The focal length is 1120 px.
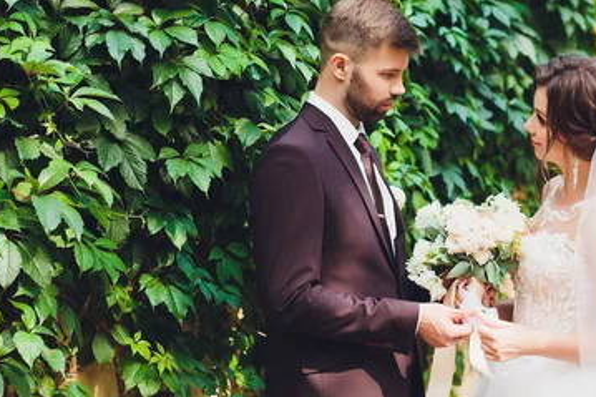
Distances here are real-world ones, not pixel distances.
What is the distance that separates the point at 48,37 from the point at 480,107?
2227 millimetres

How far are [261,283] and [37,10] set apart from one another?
0.95 m

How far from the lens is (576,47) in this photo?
5125mm

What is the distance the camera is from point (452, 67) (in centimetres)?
456

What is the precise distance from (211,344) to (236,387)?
0.24 meters

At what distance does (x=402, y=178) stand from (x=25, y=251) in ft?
5.53

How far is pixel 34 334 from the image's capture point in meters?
2.87

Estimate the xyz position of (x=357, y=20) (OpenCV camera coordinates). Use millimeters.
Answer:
(171, -509, 3177)

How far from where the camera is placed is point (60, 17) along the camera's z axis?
3075 mm

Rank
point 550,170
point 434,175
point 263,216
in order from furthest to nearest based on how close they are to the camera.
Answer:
point 550,170, point 434,175, point 263,216

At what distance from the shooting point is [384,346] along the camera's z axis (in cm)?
319

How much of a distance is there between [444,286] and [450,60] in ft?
4.60

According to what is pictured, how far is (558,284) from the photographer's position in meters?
3.40

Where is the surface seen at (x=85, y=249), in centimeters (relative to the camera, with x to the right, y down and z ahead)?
(-55, 13, 294)

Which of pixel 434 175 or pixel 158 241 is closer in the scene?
pixel 158 241

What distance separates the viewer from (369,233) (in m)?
3.18

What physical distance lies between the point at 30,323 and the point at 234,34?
1033mm

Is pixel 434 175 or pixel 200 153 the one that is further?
pixel 434 175

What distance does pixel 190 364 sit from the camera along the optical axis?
10.9 feet

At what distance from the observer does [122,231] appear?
10.2 ft

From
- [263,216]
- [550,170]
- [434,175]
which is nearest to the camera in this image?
[263,216]

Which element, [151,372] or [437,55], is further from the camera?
[437,55]

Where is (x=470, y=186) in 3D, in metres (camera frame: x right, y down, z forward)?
(0.74, -0.05, 4.77)
